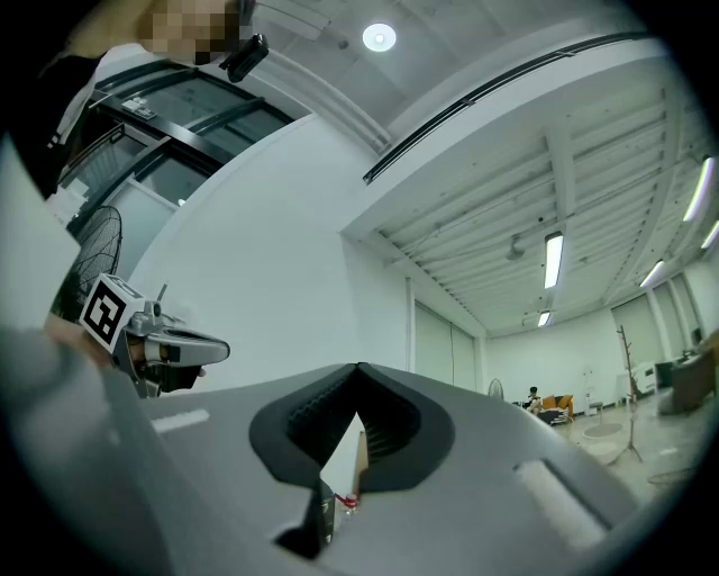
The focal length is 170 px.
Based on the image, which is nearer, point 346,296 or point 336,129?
point 346,296

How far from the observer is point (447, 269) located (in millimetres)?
2264

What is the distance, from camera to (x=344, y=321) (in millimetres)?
1344

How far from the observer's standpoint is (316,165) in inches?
66.14

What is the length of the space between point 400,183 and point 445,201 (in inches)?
23.23

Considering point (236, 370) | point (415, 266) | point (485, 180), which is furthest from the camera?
point (415, 266)

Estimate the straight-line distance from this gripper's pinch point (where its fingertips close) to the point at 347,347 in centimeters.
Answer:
126.4

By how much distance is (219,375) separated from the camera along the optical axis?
676 millimetres

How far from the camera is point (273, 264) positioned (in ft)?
3.545

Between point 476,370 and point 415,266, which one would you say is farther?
point 476,370

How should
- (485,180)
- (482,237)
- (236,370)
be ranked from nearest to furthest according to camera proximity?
(236,370) < (485,180) < (482,237)

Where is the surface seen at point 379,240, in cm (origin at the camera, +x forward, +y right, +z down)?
(185.4, 21.4, -47.5)

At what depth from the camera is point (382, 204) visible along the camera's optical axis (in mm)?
1290

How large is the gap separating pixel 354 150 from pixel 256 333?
303.0 centimetres

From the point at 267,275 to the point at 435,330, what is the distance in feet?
8.664

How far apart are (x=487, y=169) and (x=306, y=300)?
1783 mm

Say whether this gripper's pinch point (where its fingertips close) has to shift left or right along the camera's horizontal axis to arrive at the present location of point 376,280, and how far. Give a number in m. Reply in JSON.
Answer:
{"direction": "right", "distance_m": 0.185}

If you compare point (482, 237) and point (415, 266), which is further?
point (415, 266)

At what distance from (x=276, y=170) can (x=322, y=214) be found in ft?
1.981

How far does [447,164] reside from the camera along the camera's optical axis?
0.926 metres

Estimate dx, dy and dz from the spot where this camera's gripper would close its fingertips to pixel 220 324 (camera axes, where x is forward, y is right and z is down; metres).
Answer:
(0.657, -0.752, 0.174)

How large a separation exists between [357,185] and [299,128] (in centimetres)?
110.3

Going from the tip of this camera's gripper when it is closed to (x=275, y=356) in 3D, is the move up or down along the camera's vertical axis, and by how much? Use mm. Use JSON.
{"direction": "down", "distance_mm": 386}

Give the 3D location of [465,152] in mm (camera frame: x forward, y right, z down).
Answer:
(823, 674, -832)

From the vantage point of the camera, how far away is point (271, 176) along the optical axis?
1249 mm

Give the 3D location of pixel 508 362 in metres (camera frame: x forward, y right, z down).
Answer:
(3.477, 4.005, 2.157)

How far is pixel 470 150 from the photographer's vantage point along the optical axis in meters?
0.802
